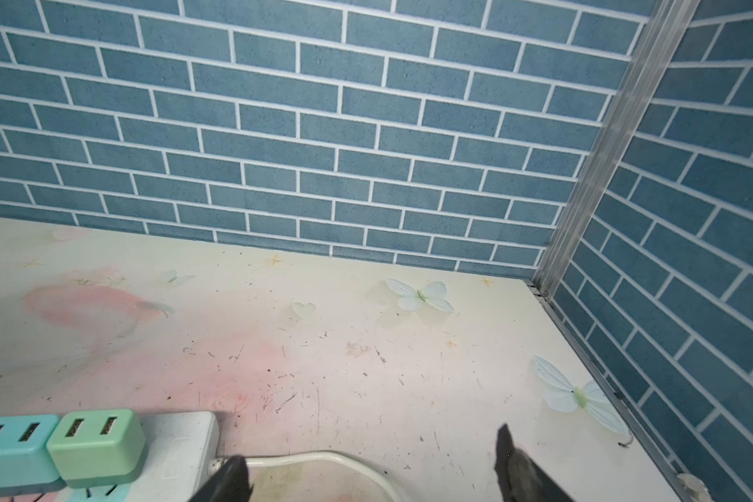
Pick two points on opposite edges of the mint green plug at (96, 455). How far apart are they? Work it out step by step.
Physical size ≈ 4.8 cm
Edge pixels: (92, 410), (100, 485)
Size in the image = √((100 − 92)² + (485 − 410)²) = 75 px
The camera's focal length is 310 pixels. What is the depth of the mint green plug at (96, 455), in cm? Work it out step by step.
Depth = focal length × physical size / size in the image = 310 × 4.8 / 75 = 19.8 cm
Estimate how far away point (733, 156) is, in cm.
34.5
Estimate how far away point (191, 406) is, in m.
0.306
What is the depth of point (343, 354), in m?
0.389
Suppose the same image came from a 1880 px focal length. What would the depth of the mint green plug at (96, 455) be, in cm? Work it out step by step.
Depth = focal length × physical size / size in the image = 1880 × 4.8 / 75 = 120.3 cm
